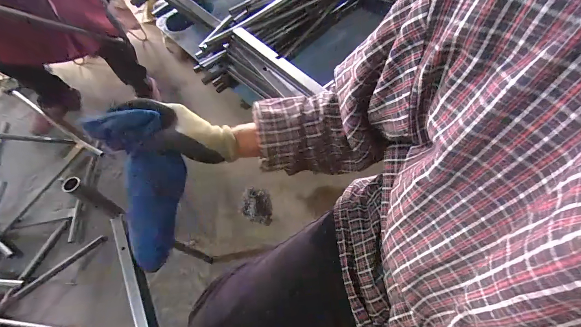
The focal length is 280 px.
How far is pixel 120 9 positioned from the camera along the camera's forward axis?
1.36 meters

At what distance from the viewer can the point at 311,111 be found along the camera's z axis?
406 mm

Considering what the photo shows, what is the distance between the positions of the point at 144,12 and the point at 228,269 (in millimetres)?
1513

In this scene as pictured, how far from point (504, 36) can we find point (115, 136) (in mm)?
423

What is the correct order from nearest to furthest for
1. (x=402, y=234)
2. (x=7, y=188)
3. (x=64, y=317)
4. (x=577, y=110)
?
(x=577, y=110) → (x=402, y=234) → (x=64, y=317) → (x=7, y=188)

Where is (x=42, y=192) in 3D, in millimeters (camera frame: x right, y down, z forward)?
(-933, 109, 1049)

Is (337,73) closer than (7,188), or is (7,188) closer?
(337,73)

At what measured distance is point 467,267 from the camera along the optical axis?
239 mm

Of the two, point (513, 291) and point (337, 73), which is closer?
point (513, 291)

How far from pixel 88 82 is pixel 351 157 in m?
1.59

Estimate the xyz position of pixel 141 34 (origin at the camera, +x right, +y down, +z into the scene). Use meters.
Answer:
(-0.807, -0.701, 1.514)

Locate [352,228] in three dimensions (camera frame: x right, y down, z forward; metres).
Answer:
(0.092, 0.097, 0.415)

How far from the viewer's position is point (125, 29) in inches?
56.83

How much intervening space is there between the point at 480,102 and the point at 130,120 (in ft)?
1.28

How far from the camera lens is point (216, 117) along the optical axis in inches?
57.52

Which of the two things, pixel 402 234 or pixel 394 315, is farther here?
pixel 394 315

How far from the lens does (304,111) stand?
40.6 centimetres

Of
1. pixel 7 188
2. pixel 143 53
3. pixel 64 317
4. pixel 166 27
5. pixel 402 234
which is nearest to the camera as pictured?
pixel 402 234

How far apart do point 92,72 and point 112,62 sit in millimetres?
523

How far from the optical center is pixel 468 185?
220 mm

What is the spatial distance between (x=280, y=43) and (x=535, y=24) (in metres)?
0.94

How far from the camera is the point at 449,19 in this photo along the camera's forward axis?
0.656 feet

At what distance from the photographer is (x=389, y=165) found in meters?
0.37
